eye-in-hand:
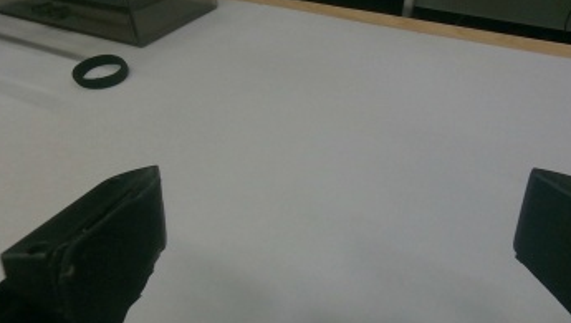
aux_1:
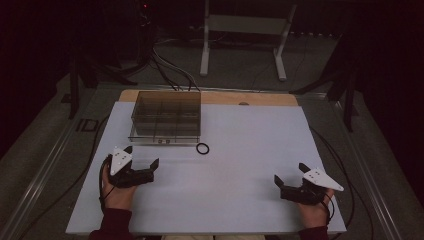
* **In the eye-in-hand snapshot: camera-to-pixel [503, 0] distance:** 56.8 inches.
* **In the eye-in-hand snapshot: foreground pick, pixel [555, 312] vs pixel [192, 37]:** Pixel [555, 312].
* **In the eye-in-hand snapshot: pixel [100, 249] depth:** 2.5 inches.
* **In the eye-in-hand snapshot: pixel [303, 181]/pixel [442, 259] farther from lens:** Pixel [303, 181].
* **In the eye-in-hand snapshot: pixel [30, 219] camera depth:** 7.9 inches.
